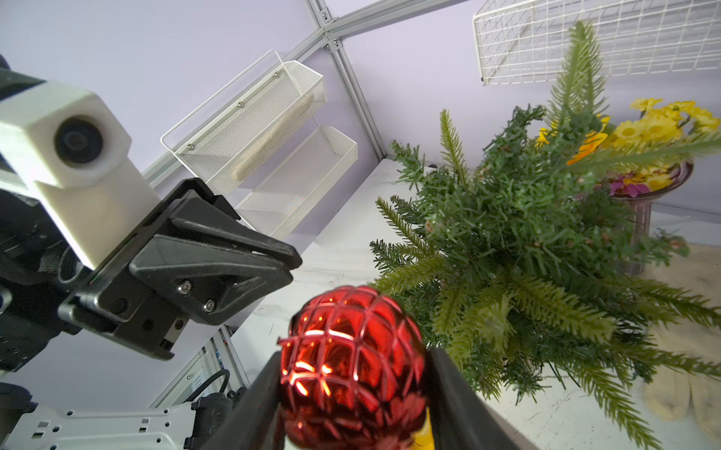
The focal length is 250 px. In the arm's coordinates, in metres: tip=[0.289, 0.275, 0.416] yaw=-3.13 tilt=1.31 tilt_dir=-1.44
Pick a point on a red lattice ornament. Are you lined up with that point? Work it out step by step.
Red lattice ornament: at (354, 352)
Where the gripper would land if lowered straight down: (357, 364)
Error right in the image ≈ 0.012 m
Error up in the image ≈ -0.007 m, after correcting for the viewing angle (in raw pixels, the point is above the landing spot)
Image right, in the arm's axes = (cos(yaw), sin(yaw)) = (cos(-3.13), sin(-3.13)) = (-1.000, -0.012)
Image up, in the arm's axes = (-sin(yaw), cos(yaw)) = (0.012, -1.000)
Move = error right × image right + error up × image up = 0.012 × (-1.000, -0.012) + (-0.007) × (0.012, -1.000) = (-0.012, 0.007) m
Target = tip + move = (0.289, 0.275) + (-0.012, 0.007) = (0.277, 0.282) m
Length of the move = √((-0.012)² + 0.007²) = 0.014 m
Lined up (within 0.02 m)? 0.014 < 0.02, so yes
